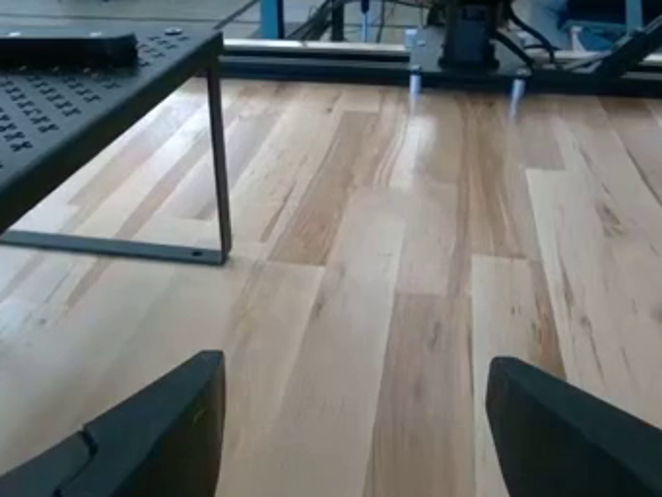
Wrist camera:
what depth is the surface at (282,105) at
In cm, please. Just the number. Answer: 65.7
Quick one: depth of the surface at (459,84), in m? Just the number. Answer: 0.681
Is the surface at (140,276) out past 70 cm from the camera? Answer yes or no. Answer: No
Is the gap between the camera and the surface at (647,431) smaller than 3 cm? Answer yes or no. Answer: No
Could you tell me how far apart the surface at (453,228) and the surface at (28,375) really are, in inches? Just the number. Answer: 11.1
